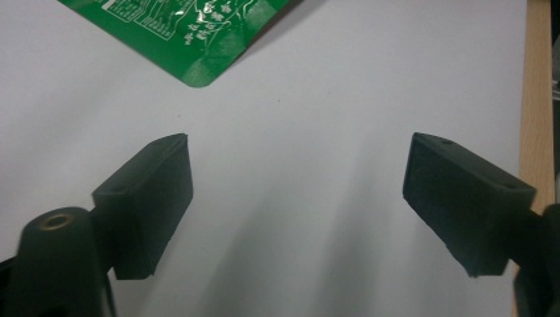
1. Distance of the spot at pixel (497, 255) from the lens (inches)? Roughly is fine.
3 in.
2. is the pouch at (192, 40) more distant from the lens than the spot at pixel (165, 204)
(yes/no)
Yes.
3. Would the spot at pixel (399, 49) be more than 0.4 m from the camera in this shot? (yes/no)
No.
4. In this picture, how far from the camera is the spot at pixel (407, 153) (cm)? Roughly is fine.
15 cm.
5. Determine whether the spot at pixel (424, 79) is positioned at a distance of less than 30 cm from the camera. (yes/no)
Yes.
